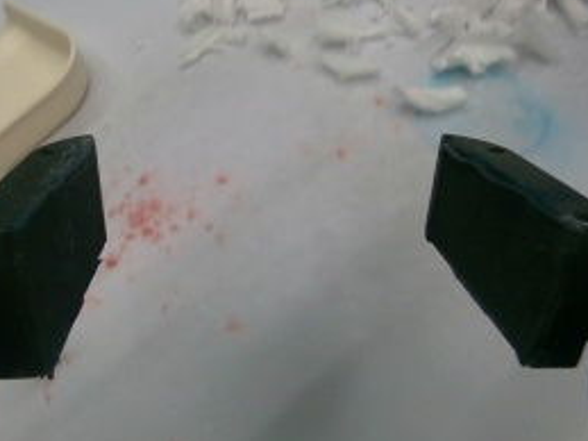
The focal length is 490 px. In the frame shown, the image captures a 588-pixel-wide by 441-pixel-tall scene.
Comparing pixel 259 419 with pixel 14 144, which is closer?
pixel 259 419

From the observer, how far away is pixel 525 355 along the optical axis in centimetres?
8.8

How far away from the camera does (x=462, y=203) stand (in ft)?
0.333

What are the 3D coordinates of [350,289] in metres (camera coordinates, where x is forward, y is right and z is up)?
(0.158, 0.017, -0.022)

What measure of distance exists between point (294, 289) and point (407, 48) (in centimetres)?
11.6

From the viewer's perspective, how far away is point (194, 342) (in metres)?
0.155

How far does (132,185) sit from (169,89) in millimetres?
53

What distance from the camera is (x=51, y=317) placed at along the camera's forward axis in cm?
8.1

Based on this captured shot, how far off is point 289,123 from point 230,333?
8.7 cm

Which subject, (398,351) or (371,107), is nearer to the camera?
(398,351)

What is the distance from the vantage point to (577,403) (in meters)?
0.135

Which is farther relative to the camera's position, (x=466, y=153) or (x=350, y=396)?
(x=350, y=396)

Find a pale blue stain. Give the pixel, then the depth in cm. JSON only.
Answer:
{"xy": [505, 114], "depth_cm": 18.6}

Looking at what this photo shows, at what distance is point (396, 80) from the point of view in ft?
0.662

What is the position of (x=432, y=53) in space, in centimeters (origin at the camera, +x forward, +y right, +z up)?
(20.6, 5.6, 6.9)

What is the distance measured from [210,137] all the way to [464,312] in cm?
11.4

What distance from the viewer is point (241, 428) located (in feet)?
0.460

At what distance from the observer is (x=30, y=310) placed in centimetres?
7.4
